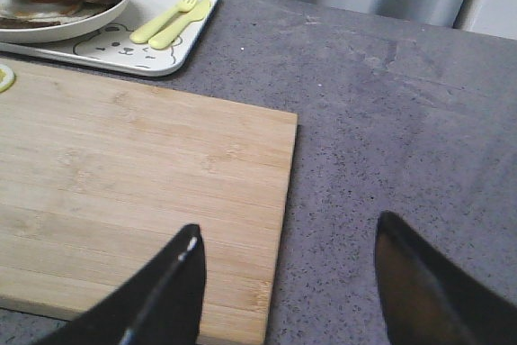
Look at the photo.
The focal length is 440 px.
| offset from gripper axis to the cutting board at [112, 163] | 14.6 cm left, then 8.2 cm down |
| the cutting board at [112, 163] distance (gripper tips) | 28.6 cm |
